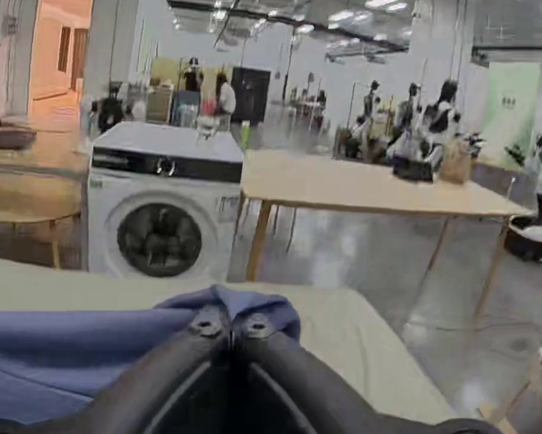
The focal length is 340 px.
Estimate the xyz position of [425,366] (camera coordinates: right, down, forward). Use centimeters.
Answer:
(79.3, 77.8, 156.0)

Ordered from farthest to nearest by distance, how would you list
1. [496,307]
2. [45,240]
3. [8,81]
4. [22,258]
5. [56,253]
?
[8,81], [496,307], [45,240], [22,258], [56,253]

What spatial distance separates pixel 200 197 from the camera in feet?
4.143

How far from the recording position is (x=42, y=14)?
4553mm

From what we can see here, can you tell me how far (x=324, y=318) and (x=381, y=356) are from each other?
0.188 m

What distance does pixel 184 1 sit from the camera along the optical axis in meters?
6.972

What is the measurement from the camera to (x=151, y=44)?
20.723ft

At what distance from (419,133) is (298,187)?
3.720m

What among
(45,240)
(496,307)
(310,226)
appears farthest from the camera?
(310,226)

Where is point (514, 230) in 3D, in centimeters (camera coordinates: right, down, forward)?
(248.8, 24.0, 297.9)

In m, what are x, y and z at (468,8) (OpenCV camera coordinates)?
(3.912, -3.690, 4.987)

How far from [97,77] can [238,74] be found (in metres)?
3.078

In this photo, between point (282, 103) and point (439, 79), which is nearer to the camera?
point (439, 79)

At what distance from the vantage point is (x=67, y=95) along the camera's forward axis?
18.275 feet

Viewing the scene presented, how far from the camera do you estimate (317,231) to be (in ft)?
10.125

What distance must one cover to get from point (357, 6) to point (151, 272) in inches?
325.64

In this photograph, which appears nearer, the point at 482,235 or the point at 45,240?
the point at 45,240

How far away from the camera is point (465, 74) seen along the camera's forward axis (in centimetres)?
545.7

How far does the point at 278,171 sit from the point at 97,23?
523.4 cm

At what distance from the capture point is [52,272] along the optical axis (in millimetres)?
828

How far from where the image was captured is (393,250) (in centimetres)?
287.4

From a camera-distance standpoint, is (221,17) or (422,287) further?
(221,17)

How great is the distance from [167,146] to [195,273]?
540 mm
